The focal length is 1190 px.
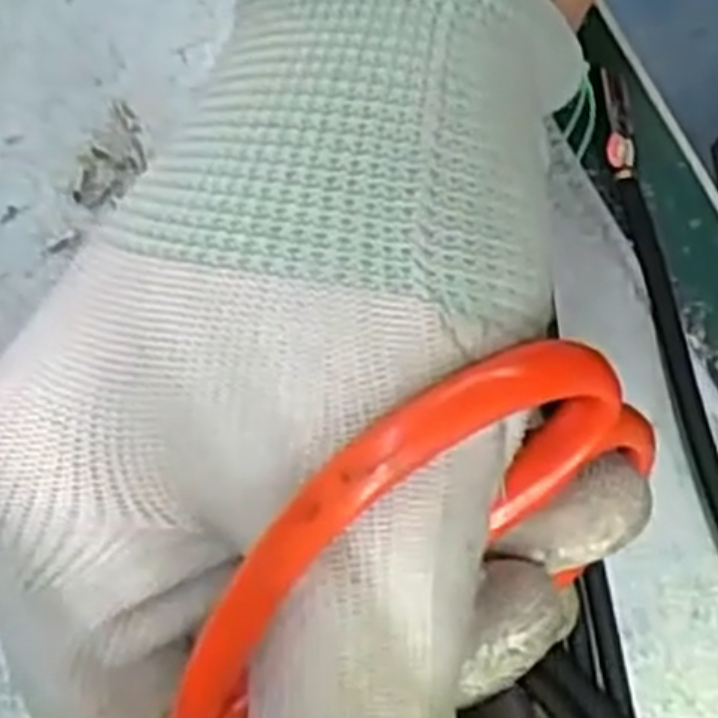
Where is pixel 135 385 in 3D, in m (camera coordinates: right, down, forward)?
(-0.027, 0.003, 0.144)

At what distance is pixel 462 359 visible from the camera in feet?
0.459

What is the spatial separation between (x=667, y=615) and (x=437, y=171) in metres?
0.108

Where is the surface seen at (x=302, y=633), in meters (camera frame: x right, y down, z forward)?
(-0.006, 0.032, 0.143)

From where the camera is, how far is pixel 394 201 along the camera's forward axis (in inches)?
5.44

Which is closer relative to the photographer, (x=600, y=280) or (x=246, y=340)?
(x=246, y=340)

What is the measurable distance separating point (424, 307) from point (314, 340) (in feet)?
0.043

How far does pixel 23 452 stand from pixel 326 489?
0.130 ft

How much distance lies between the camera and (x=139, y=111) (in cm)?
22.6

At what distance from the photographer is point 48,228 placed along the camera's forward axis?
226 millimetres

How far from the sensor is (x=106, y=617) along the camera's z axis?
156mm

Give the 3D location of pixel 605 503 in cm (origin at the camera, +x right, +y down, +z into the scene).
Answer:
(3.4, 2.0, 16.4)

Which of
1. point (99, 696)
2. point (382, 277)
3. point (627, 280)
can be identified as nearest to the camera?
point (382, 277)

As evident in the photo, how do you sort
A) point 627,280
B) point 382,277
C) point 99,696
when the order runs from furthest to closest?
point 627,280 > point 99,696 > point 382,277

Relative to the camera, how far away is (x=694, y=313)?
228 mm

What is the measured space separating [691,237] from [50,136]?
0.126 metres

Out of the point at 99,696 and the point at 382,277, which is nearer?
the point at 382,277

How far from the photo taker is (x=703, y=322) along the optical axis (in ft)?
0.748

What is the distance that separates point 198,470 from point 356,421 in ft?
0.070

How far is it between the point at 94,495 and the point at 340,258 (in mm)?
43

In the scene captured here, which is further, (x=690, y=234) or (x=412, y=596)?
(x=690, y=234)

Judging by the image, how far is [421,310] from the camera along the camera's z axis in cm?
13.8

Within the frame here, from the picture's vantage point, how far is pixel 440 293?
5.46 inches
